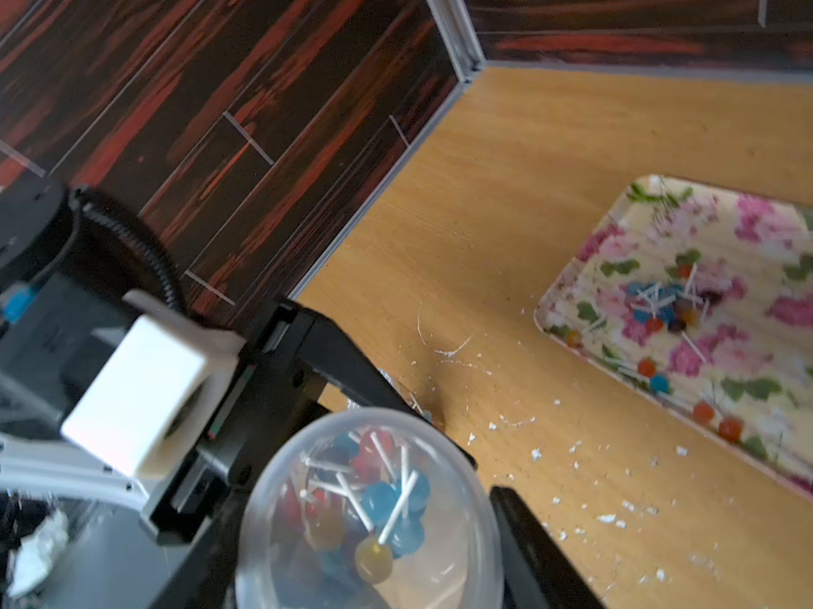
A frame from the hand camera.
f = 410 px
Compute the distance along the gripper's forward axis from the finger tips to the flowered tray located at <787, 349>. Answer in a sentence.
Answer:
Looking down the gripper's axis, the fingertips are behind the flowered tray located at <787, 349> by 21.7 centimeters.
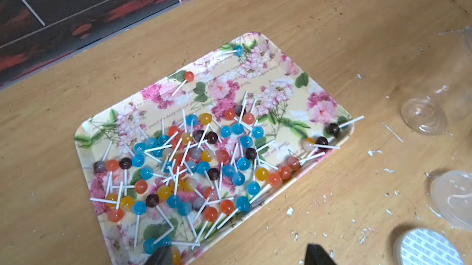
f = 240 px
Compute the distance along the gripper's forward axis from the finger tips to the lid located at <429, 260>. Answer in a sentence.
Answer:
Looking down the gripper's axis, the fingertips are behind the lid located at <429, 260> by 7.5 centimeters.
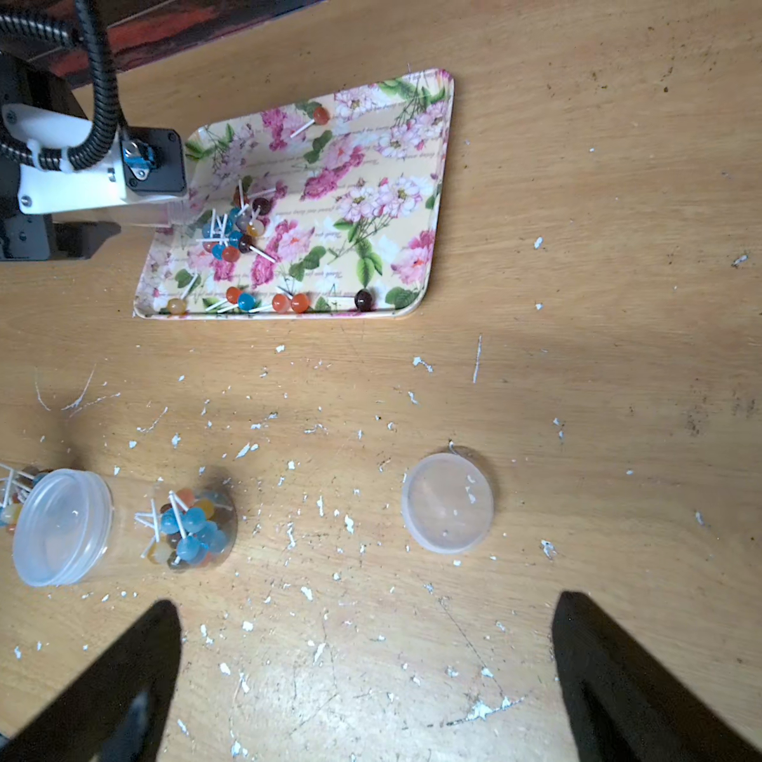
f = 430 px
Compute the distance along the gripper's forward axis from the finger tips to the flowered tray located at <349, 178>. Answer in a sentence.
Answer:
Looking down the gripper's axis, the fingertips are behind the flowered tray located at <349, 178> by 34.1 centimeters.
